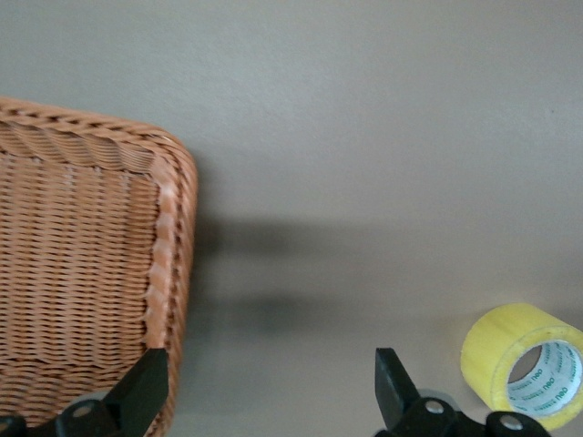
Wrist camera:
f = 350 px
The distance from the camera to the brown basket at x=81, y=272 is 29.0 centimeters.
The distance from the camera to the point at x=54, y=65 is 26.4 centimeters.
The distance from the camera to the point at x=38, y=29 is 25.9 centimeters.
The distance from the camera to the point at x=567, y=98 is 32.1 centimeters.
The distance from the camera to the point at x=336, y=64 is 29.0 centimeters.
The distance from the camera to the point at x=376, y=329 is 33.9 centimeters.
